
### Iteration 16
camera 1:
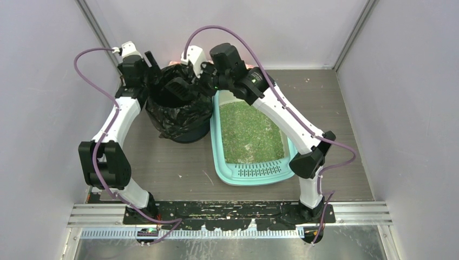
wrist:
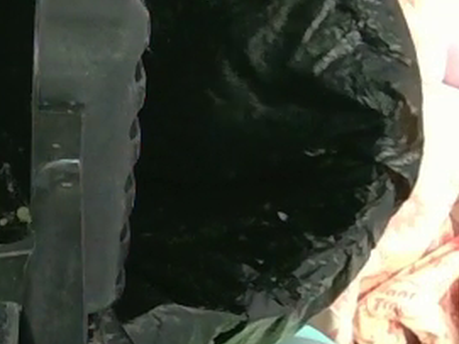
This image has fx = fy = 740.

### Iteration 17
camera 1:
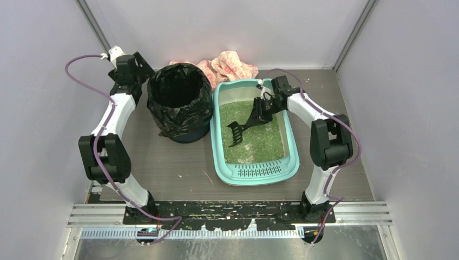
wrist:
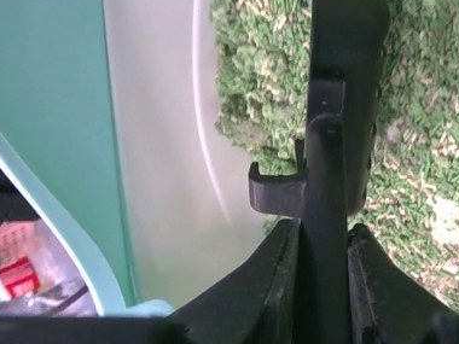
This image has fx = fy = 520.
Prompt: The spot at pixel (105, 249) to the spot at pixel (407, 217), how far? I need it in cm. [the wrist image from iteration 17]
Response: approx 15.3 centimetres

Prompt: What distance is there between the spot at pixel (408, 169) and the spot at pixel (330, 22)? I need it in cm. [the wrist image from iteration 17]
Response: 10.2 centimetres or so.

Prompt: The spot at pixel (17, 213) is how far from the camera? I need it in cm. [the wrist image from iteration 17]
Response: The depth is 58.0 centimetres.

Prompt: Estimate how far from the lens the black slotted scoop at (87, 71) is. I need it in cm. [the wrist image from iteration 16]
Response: Its depth is about 16.0 centimetres.

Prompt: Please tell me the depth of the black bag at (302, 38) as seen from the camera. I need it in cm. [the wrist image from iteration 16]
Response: Somewhere near 32.0 centimetres.

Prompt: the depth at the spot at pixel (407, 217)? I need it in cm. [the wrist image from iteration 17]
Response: Roughly 24.4 centimetres from the viewpoint.

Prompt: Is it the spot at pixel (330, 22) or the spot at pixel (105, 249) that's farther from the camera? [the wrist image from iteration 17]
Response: The spot at pixel (105, 249) is the farther one.

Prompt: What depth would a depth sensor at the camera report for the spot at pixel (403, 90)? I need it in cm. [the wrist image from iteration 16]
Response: About 29.4 centimetres from the camera.

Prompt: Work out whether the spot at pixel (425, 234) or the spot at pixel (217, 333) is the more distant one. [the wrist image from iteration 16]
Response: the spot at pixel (425, 234)

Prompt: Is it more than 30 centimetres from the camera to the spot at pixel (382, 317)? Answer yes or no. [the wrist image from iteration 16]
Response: Yes.

